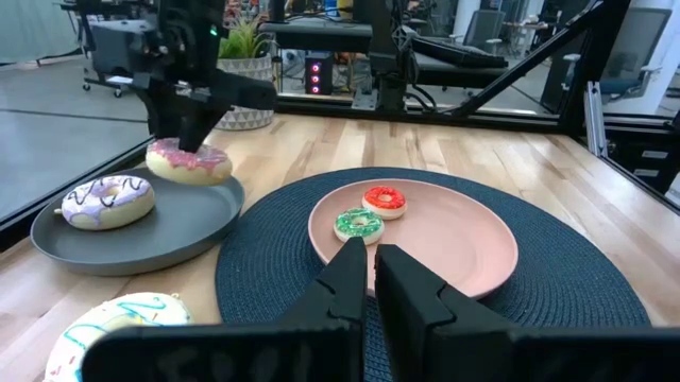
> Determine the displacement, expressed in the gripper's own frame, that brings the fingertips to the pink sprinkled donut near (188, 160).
6.6 in to the left / 1.2 in down / 9.5 in forward.
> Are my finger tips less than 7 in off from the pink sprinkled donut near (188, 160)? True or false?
False.
